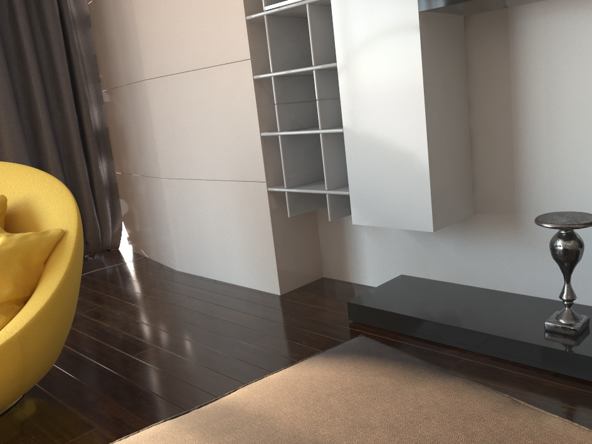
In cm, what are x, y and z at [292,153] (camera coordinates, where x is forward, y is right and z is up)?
(314, -2, 39)

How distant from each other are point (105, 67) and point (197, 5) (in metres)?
1.58

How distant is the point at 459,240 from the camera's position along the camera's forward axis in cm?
282

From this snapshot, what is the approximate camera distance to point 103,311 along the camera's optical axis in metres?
3.51

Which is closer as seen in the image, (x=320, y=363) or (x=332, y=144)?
(x=320, y=363)

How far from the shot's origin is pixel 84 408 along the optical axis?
2347 mm

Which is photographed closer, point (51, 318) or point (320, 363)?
point (320, 363)

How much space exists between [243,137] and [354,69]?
3.12ft

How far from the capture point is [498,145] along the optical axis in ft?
8.33

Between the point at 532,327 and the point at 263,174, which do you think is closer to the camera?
the point at 532,327

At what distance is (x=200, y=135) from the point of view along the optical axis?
361cm

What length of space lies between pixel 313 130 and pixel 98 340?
5.25 ft

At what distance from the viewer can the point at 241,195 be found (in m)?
3.45

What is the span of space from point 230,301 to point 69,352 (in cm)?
90

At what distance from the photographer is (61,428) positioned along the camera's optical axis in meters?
2.22

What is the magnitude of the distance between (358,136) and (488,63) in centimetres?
70

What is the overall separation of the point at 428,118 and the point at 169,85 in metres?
2.02

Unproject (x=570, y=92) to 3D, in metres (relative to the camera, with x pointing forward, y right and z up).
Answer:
(2.25, 1.17, 0.55)

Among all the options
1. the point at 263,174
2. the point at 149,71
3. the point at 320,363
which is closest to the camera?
the point at 320,363

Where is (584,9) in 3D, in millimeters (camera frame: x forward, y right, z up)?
(2133, 1176, 869)

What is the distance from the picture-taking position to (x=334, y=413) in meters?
1.24

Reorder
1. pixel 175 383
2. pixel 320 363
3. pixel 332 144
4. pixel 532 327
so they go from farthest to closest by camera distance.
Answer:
pixel 332 144 > pixel 175 383 > pixel 532 327 > pixel 320 363

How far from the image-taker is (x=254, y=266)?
11.5 feet
